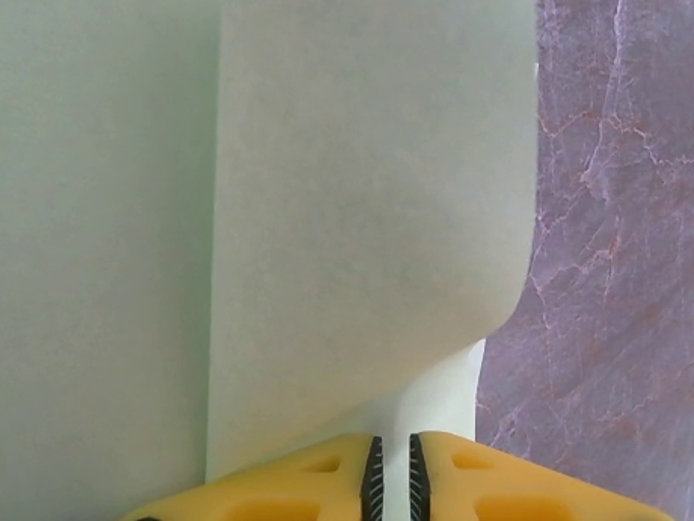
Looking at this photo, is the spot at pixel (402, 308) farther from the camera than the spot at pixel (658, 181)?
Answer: No.
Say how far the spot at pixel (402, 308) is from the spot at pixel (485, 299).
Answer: 0.8 inches.
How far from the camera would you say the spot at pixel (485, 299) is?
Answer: 4.1 inches.
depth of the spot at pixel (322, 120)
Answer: 2.9 inches.
